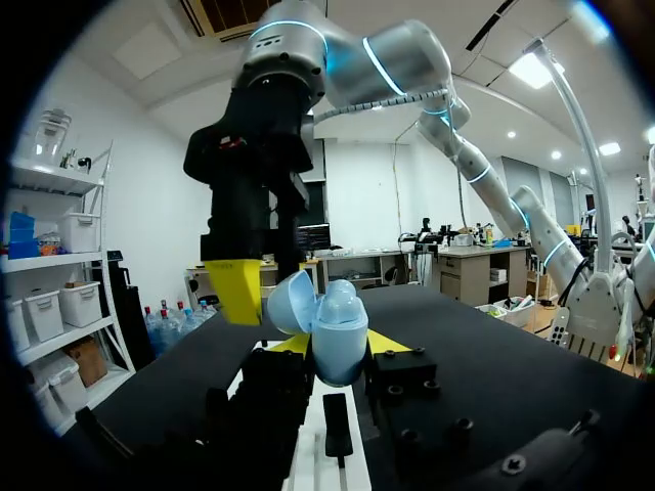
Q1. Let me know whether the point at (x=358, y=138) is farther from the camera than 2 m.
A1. yep

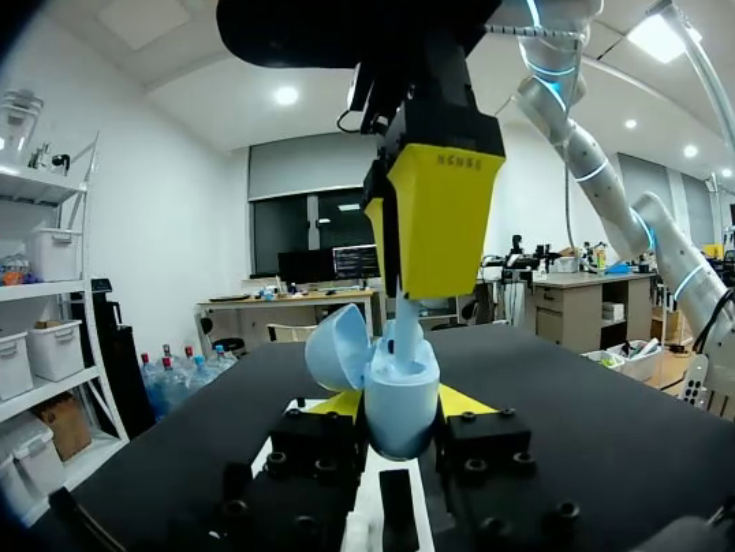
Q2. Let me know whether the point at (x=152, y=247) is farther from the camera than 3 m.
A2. nope

